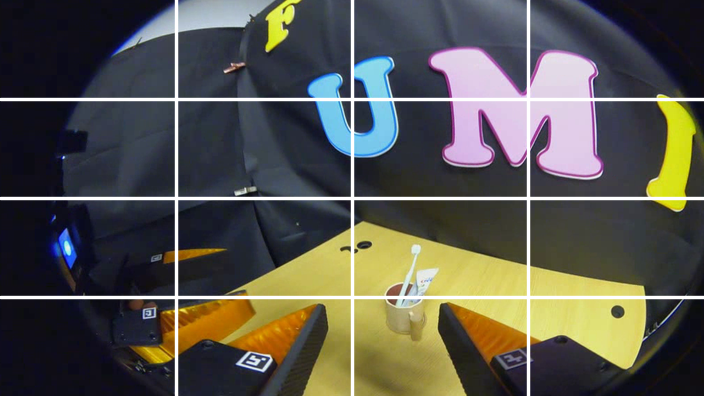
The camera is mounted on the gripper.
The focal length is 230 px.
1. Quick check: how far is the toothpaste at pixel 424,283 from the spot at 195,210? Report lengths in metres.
I'd say 0.941 m.
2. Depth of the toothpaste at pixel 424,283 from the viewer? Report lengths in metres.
0.348 m or so.
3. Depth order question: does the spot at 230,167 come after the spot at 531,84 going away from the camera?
yes
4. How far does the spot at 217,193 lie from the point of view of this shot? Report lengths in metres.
Close to 0.871 m.
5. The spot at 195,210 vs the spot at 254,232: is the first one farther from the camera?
no
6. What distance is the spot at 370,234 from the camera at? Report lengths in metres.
Looks like 0.855 m.
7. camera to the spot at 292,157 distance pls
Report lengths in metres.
Roughly 0.923 m.
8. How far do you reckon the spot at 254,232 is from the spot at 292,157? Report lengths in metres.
Around 0.448 m, point to point.
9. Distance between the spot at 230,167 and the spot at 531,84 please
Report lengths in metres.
It's about 1.085 m.
